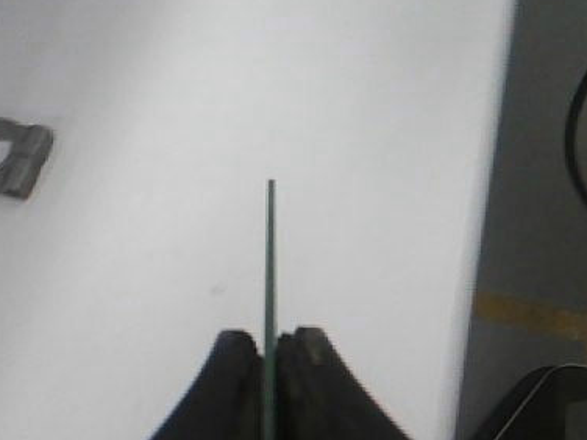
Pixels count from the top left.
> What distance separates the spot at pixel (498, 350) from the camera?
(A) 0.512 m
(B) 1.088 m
(B)
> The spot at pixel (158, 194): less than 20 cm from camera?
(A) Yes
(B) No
(B)
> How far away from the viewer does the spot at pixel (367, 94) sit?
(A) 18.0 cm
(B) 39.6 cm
(B)
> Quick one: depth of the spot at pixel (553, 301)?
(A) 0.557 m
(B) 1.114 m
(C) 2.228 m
(B)
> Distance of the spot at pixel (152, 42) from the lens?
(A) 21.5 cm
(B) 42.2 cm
(B)
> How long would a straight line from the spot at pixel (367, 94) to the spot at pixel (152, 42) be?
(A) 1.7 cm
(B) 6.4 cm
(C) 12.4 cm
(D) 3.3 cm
(C)
